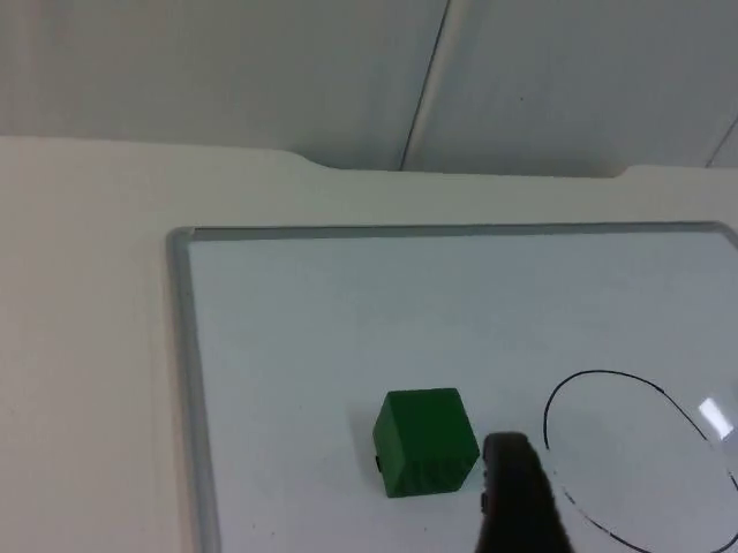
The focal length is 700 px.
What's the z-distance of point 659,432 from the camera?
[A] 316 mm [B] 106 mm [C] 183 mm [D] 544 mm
[D] 544 mm
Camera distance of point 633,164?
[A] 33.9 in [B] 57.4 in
[A] 33.9 in
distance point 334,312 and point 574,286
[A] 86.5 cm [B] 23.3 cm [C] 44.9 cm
[B] 23.3 cm
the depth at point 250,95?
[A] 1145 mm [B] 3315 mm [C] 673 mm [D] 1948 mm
[C] 673 mm
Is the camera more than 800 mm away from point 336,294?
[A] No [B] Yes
[A] No
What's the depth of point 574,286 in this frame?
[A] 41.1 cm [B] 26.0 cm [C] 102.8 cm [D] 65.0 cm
[D] 65.0 cm
